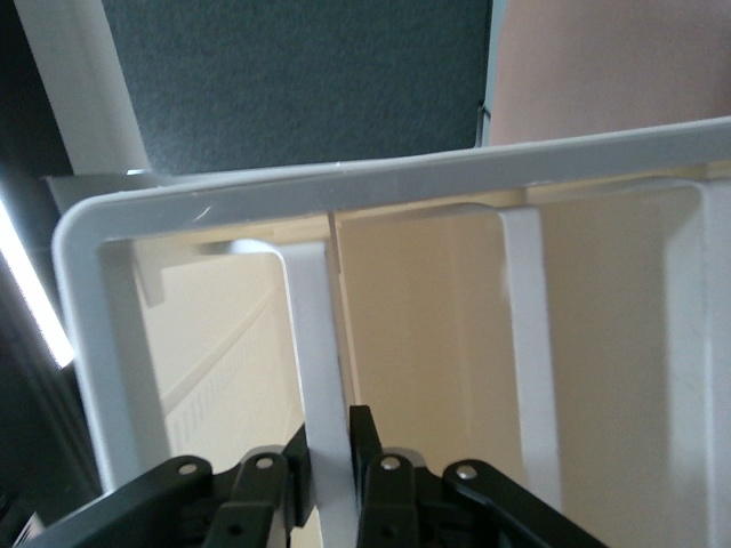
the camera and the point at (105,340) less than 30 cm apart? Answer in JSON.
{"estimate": true}
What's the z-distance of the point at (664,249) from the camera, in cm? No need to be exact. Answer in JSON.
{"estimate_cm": 17}
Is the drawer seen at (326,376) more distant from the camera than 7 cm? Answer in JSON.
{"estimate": true}
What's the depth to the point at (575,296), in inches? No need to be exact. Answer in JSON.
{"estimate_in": 7}
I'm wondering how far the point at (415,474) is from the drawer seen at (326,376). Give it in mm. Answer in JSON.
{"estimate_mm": 36}
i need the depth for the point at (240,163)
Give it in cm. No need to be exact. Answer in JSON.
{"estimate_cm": 246}
